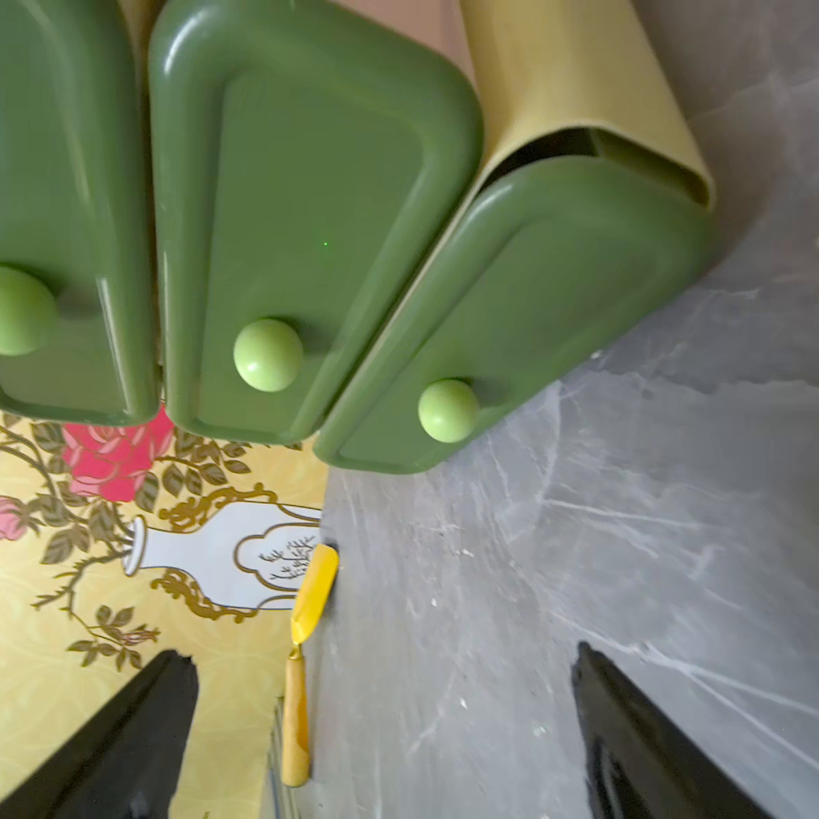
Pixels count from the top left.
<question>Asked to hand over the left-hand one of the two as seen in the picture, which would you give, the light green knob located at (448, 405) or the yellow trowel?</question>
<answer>The yellow trowel.</answer>
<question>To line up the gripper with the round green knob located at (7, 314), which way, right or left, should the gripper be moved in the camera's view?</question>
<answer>Left.</answer>
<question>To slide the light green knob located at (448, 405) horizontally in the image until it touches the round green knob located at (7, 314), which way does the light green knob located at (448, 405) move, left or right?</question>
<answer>Left.</answer>
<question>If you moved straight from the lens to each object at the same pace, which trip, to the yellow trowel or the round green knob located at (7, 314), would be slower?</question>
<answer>The yellow trowel.</answer>
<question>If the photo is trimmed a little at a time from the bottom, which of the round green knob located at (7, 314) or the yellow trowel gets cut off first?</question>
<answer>The yellow trowel.</answer>
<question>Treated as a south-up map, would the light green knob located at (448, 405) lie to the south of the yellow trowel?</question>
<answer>Yes.</answer>
